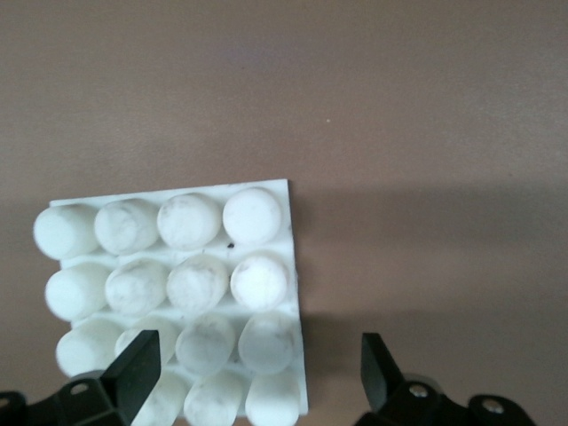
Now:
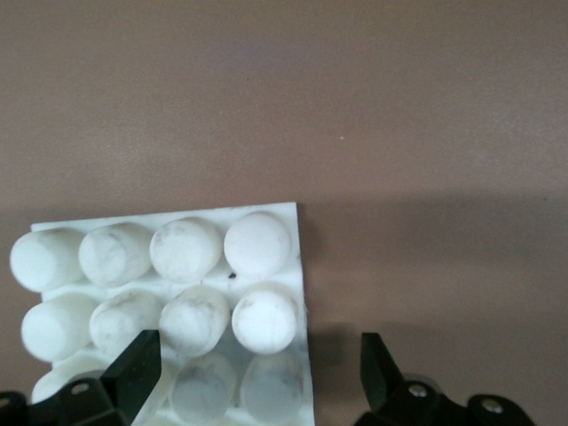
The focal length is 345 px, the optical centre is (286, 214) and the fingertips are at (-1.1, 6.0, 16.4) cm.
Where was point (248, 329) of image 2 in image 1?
[244, 290]
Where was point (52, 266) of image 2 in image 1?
[71, 237]
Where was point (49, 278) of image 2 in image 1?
[68, 247]
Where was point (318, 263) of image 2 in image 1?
[307, 234]
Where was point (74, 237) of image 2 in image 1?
[89, 211]
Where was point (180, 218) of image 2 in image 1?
[183, 194]
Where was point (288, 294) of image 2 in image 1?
[280, 260]
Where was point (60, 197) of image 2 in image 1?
[75, 176]
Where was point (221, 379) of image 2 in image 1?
[222, 335]
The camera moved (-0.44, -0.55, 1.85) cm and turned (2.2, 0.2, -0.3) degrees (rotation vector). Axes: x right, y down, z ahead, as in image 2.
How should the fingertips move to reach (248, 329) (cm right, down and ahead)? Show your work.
Match in image 1: (244, 290)
Lens distortion: small
Corrected for the turn = (244, 290) rotated by (-2.2, -0.2, 0.3) degrees = (242, 304)
Parallax in y = 304 - 329 = -25 px
Pixels from centre = 304 - 214 = 90 px
Depth = (focal length · move down - pixels from centre · move ahead) / parallax = (345 · (-0.55) - 90 · 1.85) / (-25) = (-189.75 - 166.5) / (-25) = -356.25 / (-25) = 14.2 cm
Right of the camera = (x - centre x) · depth / focal length = (248 - 286) · 14.2 / 345 = -1.6 cm
Down from the camera = (y - centre y) · depth / focal length = (329 - 214) · 14.2 / 345 = 4.7 cm
From the fingertips = (right, down, depth) - fingertips = (-1.6, 4.7, 14.2) - (-1.1, 6.0, 16.4) = (-0.5, -1.3, -2.2) cm
If I closed now, would that point be between the fingertips? maybe
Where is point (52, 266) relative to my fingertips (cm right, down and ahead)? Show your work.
Match in image 1: (71, 237)
Lens distortion: small
Corrected for the turn = (71, 237) rotated by (-2.2, -0.2, 0.3) degrees = (68, 249)
Parallax in y = 249 - 266 = -17 px
Pixels from centre = 249 - 214 = 35 px
Depth = (focal length · move down - pixels from centre · move ahead) / parallax = (345 · (-0.55) - 35 · 1.85) / (-17) = (-189.75 - 64.75) / (-17) = -254.5 / (-17) = 15.0 cm
Right of the camera = (x - centre x) · depth / focal length = (52 - 286) · 15.0 / 345 = -10.2 cm
Down from the camera = (y - centre y) · depth / focal length = (266 - 214) · 15.0 / 345 = 2.3 cm
From the fingertips = (right, down, depth) - fingertips = (-10.2, 2.3, 15.0) - (-1.1, 6.0, 16.4) = (-9.1, -3.7, -1.4) cm
If I closed now, would that point be between the fingertips? no
